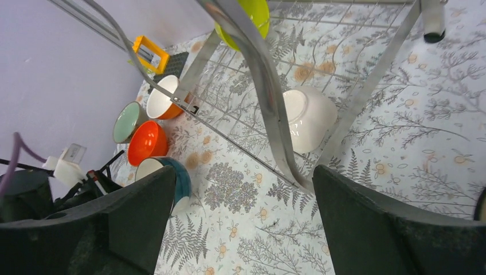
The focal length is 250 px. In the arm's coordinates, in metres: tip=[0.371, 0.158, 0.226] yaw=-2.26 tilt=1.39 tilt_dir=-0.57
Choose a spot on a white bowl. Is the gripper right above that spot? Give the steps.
White bowl: pixel (311, 108)
Going straight down, the gripper lands at: (350, 220)
Error right in the picture: about 0.002 m
Error up in the picture: about 0.121 m
Picture right, in the arm's axes = (cos(yaw), sin(yaw)) = (cos(-2.26), sin(-2.26)) = (-0.636, -0.772)
Picture up, in the arm's axes = (-sin(yaw), cos(yaw)) = (0.772, -0.636)
Move = error right * picture right + error up * picture up = 0.002 * (-0.636, -0.772) + 0.121 * (0.772, -0.636) = (0.092, -0.079) m
New position = tip + move = (0.371, 0.158) + (0.092, -0.079) = (0.463, 0.079) m
Length of the move = sqrt(0.092^2 + (-0.079)^2) = 0.121 m
Lined up (within 0.02 m)? 0.121 >= 0.02, so no
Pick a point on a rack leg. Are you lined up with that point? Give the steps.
Rack leg: pixel (434, 25)
Going straight down, the gripper lands at: (350, 220)
Error right in the picture: about 0.157 m
Error up in the picture: about 0.224 m
Picture right, in the arm's axes = (cos(yaw), sin(yaw)) = (cos(-2.26), sin(-2.26)) = (-0.636, -0.772)
Picture up, in the arm's axes = (-sin(yaw), cos(yaw)) = (0.772, -0.636)
Move = error right * picture right + error up * picture up = 0.157 * (-0.636, -0.772) + 0.224 * (0.772, -0.636) = (0.073, -0.264) m
New position = tip + move = (0.371, 0.158) + (0.073, -0.264) = (0.444, -0.106) m
Length of the move = sqrt(0.073^2 + (-0.264)^2) = 0.274 m
Lined up (within 0.02 m)? 0.274 >= 0.02, so no
